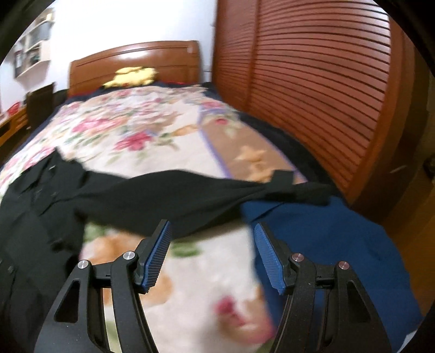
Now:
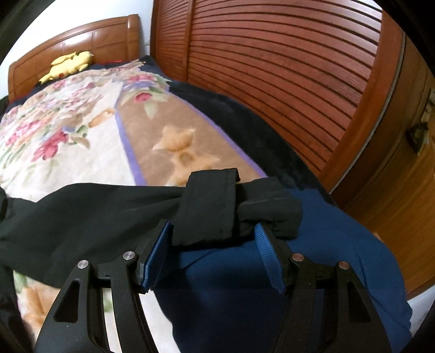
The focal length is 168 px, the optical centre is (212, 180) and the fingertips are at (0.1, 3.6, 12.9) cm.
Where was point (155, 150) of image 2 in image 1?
[237, 159]
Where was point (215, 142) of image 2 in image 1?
[278, 160]
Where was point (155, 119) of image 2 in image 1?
[235, 140]
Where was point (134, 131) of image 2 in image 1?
[219, 145]
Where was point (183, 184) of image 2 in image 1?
[259, 180]
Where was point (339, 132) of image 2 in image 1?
[359, 161]
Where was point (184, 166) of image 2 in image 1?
[259, 172]
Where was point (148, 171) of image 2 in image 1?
[235, 171]
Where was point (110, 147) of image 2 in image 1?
[200, 153]
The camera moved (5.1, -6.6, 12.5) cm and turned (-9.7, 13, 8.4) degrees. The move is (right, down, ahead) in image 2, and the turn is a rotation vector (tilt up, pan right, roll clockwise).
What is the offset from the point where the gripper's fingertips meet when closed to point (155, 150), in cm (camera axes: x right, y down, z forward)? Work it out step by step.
Same point in image 1: (237, 159)
Lens distortion: too large to triangulate
Depth by eye ≈ 24.6 cm
Right of the camera ≈ -8.9 cm
Down from the camera ≈ -4.6 cm
From the fingertips = (right, down, depth) - fingertips = (-8.9, -4.6, 24.6) - (0.1, 3.6, 12.9) = (-9.0, -8.2, 11.7) cm
Would closing now pinch that exact spot? no
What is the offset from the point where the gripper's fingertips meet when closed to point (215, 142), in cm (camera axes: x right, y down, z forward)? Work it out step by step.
Same point in image 1: (278, 160)
Lens distortion: too large to triangulate
Depth by eye ≈ 25.1 cm
Right of the camera = (x - centre x) × depth / focal length = (215 - 212) × 25.1 / 168 = 0.4 cm
Down from the camera = (y - centre y) × depth / focal length = (142 - 180) × 25.1 / 168 = -5.7 cm
From the fingertips = (right, down, depth) - fingertips = (0.4, -5.7, 25.1) - (0.1, 3.6, 12.9) = (0.3, -9.3, 12.2) cm
Would closing now pinch that exact spot? no
